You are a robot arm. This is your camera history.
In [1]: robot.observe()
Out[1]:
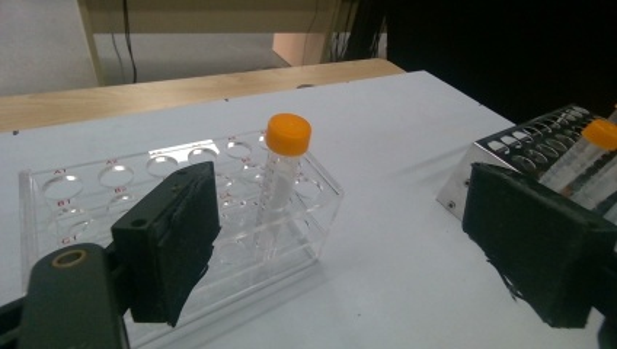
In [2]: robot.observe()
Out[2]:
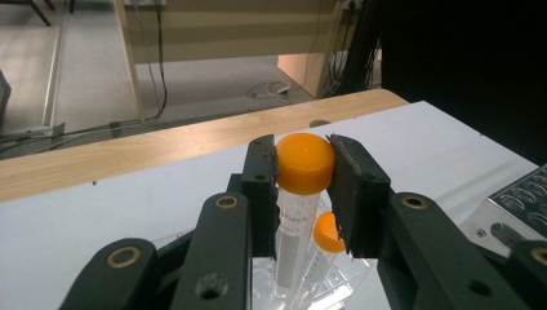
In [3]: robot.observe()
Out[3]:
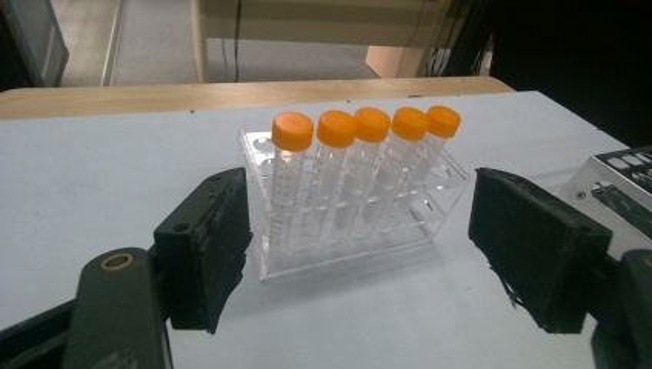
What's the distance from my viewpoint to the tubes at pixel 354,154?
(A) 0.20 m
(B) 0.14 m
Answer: (A) 0.20 m
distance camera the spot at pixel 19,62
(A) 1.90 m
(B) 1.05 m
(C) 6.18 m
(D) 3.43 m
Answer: (B) 1.05 m
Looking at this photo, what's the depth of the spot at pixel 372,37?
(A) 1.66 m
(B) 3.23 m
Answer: (A) 1.66 m
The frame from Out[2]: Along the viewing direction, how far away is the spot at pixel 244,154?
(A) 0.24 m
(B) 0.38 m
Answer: (B) 0.38 m
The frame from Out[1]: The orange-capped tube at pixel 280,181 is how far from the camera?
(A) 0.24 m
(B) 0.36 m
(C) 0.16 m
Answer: (C) 0.16 m
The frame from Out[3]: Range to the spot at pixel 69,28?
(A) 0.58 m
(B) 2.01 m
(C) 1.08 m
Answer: (B) 2.01 m
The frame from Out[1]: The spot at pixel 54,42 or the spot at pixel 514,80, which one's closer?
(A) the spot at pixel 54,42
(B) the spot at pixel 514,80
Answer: (B) the spot at pixel 514,80
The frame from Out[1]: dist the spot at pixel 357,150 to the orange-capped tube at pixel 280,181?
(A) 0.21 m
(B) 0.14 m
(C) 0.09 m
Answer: (A) 0.21 m
